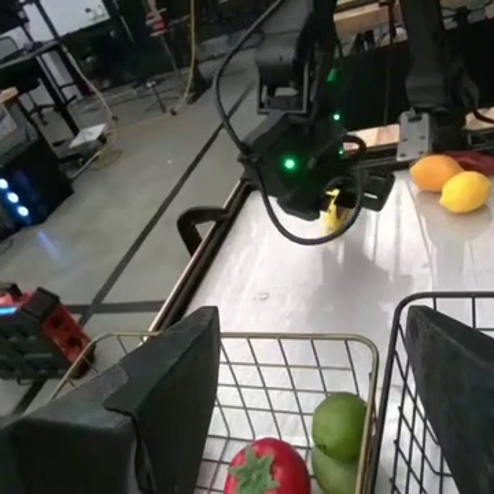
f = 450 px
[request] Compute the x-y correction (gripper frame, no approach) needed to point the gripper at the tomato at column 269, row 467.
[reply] It's 1.3 cm left and 21.5 cm down in the gripper's frame.
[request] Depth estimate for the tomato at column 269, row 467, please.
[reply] That's 33.8 cm.
